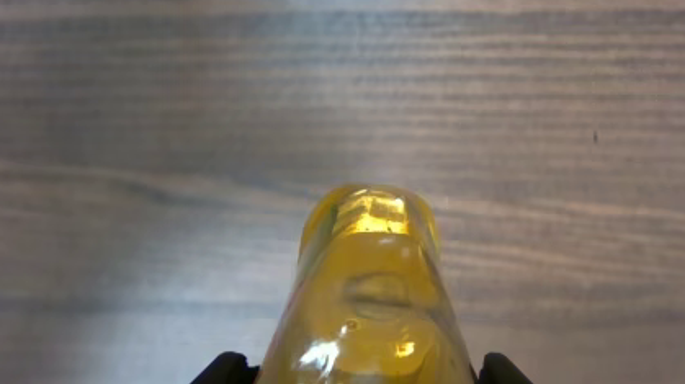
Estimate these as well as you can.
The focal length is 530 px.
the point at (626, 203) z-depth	317 mm
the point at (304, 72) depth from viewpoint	258 mm
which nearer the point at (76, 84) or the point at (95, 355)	the point at (76, 84)
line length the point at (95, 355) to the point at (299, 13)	211 mm
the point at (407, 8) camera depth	255 mm
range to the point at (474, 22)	263 mm
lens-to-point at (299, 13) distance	248 mm
